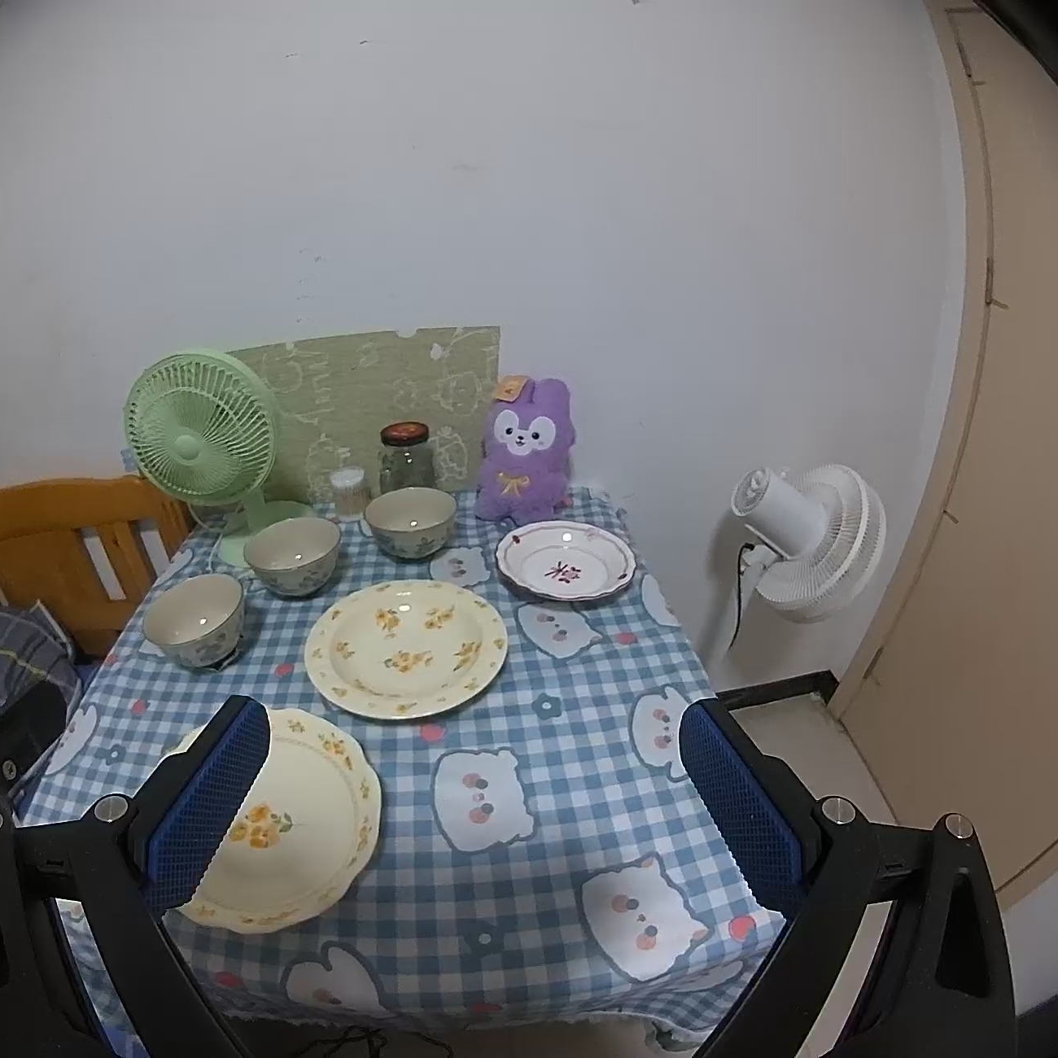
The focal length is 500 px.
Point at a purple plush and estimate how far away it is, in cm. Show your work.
Position in the image: (528, 435)
Opposite edges: (483, 446), (567, 455)
Span in pixels = sqrt((567 - 483)**2 + (455 - 446)**2) = 84 px
Physical span ~ 12.3 cm
Distance = focal length * physical span / span in pixels = 500 * 12.3 / 84 = 73.2 cm
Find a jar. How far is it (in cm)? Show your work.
Position in the image: (406, 449)
Opposite edges: (401, 423), (408, 487)
Span in pixels = sqrt((408 - 401)**2 + (487 - 423)**2) = 64 px
Physical span ~ 9.4 cm
Distance = focal length * physical span / span in pixels = 500 * 9.4 / 64 = 73.4 cm
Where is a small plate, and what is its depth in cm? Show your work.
Position in the image: (402, 648)
Opposite edges: (305, 650), (506, 650)
Span in pixels = 506 - 305 = 201 px
Physical span ~ 20.3 cm
Distance = focal length * physical span / span in pixels = 500 * 20.3 / 201 = 50.5 cm
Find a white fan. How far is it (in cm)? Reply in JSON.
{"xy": [818, 526], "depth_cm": 67.4}
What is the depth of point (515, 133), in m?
0.519
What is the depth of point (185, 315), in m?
0.625
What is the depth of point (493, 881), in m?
0.315
